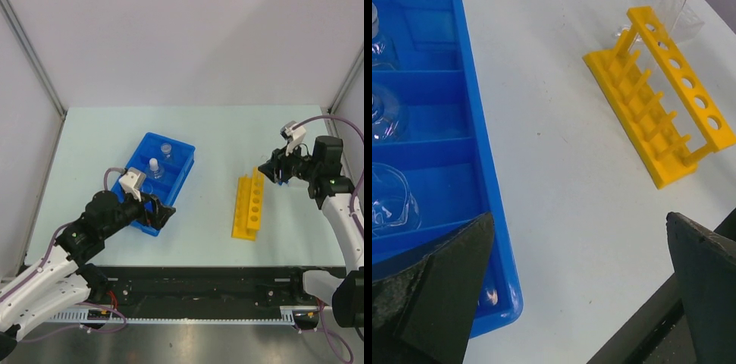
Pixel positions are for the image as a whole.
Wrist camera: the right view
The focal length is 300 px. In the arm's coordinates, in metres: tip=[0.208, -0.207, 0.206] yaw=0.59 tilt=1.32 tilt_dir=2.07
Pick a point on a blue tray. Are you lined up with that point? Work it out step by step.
Blue tray: at (485, 174)
Spot straight below the gripper: (525, 271)
Offset right in the picture ≈ -0.051 m
Offset up in the picture ≈ 0.067 m
Picture right, in the arm's axes = (cos(yaw), sin(yaw)) = (cos(0.59), sin(0.59)) = (0.831, 0.556)
Picture up, in the arm's axes = (-sin(yaw), cos(yaw)) = (-0.556, 0.831)
Move = offset right × picture right + offset up × picture up = -0.051 × (0.831, 0.556) + 0.067 × (-0.556, 0.831) = (-0.080, 0.027) m
Goal = tip + move = (0.208, -0.207) + (-0.080, 0.027) = (0.128, -0.180) m
Distance to move = √((-0.080)² + 0.027²) = 0.084 m
Lined up (within 0.02 m)? 0.084 ≥ 0.02, so no
